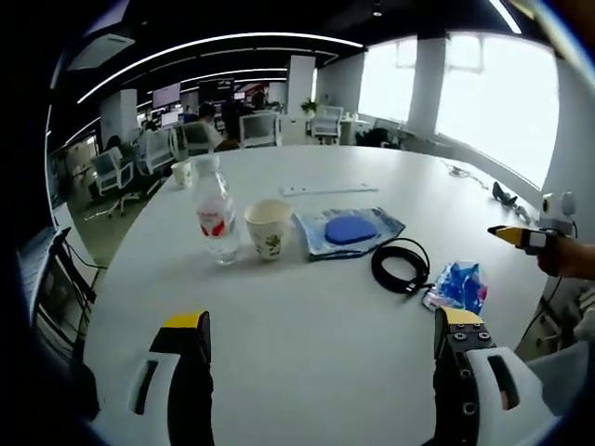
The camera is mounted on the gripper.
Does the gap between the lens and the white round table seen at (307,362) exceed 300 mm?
No
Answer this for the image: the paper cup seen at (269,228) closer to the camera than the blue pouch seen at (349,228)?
Yes
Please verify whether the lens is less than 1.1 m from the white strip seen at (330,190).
Yes
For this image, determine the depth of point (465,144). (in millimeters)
Roughly 1785 mm
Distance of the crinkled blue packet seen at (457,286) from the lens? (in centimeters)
Roughly 25.7 cm
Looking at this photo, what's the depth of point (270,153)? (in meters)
Roughly 0.858 m
